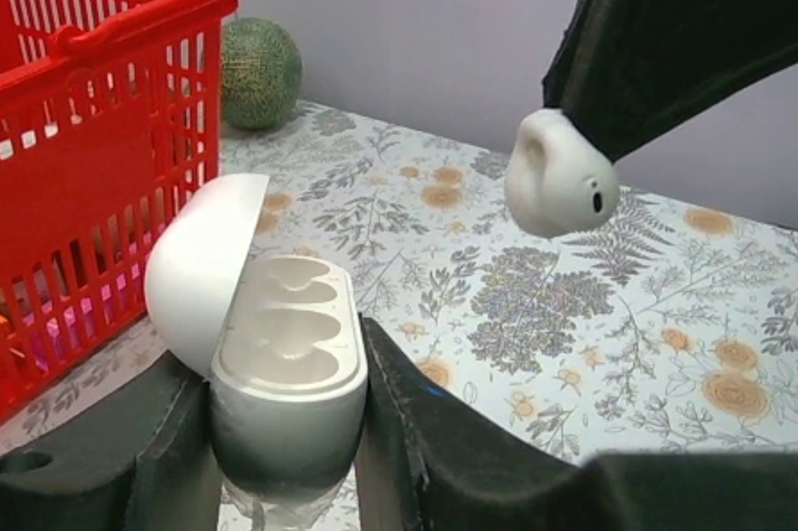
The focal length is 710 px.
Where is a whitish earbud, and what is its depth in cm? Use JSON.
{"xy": [563, 189], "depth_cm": 11.6}
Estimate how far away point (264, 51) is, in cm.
75.1
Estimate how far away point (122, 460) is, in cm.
7.3
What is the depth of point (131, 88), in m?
0.443
